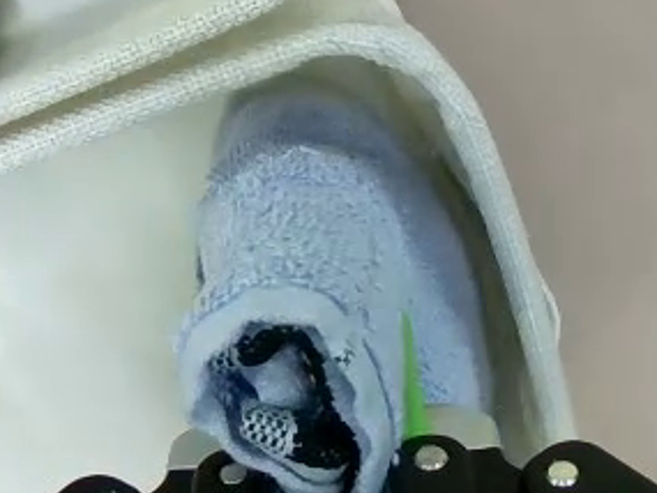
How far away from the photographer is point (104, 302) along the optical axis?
328mm

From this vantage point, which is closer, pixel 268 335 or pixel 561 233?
pixel 268 335

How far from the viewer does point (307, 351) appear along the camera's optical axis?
12.0cm

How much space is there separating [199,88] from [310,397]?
2.87 inches

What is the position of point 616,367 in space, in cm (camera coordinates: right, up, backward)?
(13.0, -5.7, -36.3)

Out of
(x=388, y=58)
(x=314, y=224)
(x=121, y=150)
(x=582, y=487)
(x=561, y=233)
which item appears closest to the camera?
(x=582, y=487)

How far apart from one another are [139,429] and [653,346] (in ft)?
0.75

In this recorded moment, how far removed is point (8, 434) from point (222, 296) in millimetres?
280

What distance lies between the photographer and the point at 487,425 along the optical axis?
12.6 centimetres

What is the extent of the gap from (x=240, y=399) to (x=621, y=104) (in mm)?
250

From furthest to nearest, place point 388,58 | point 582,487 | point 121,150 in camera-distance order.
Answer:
1. point 121,150
2. point 388,58
3. point 582,487

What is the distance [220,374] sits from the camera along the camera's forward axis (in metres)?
0.11

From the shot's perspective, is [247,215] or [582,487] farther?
[247,215]

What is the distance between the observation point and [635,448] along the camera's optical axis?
0.38m

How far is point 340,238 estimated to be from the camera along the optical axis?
0.13m

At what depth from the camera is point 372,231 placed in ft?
0.45

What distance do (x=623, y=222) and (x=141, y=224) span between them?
7.70 inches

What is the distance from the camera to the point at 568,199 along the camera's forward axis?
33.0cm

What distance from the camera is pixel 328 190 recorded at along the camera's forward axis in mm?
141

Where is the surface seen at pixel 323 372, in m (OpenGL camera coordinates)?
(0.000, -0.017, -0.115)

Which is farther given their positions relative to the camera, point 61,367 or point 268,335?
point 61,367

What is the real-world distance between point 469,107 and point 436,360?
2.01 inches

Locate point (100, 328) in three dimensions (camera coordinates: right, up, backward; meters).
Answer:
(-0.092, -0.035, -0.333)
